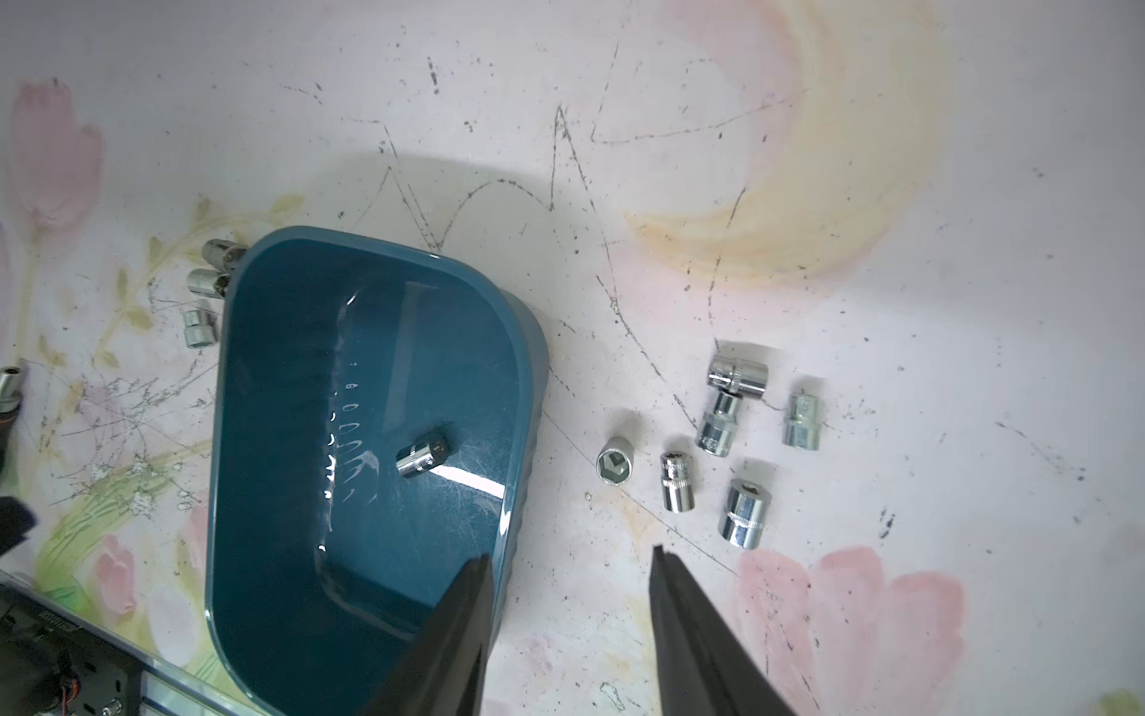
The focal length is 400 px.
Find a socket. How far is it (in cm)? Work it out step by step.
Position in the image: (420, 459)
Opposite edges: (397, 469), (446, 442)
Span in pixels = sqrt((446 - 397)^2 + (469 - 442)^2) = 56 px
Real span ≈ 3.1 cm
Depth = focal length * real span / span in pixels = 400 * 3.1 / 56 = 22.1 cm
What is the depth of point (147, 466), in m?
0.325
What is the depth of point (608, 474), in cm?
21.0
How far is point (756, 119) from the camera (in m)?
0.192
